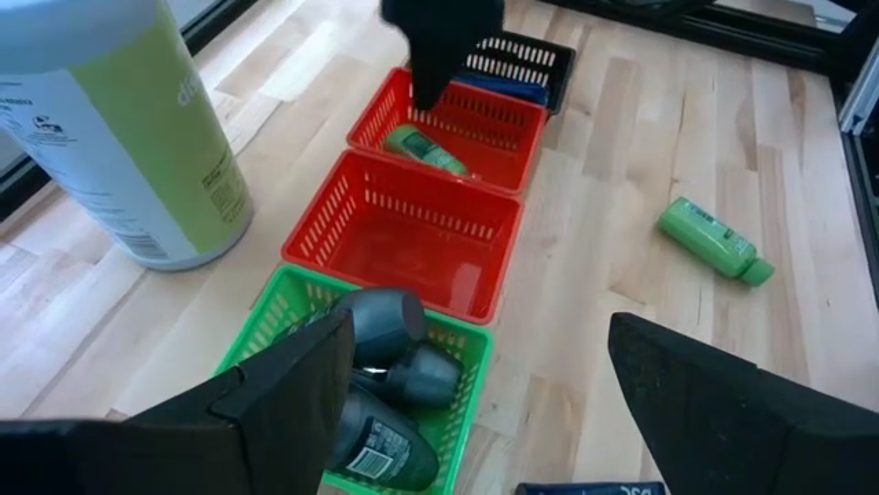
### How would the fingertips need to move, in inches along the camera axes x right, y down, z forward, to reach the green bottle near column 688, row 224? Give x, y, z.
[8.1, -1.7, 10.9]

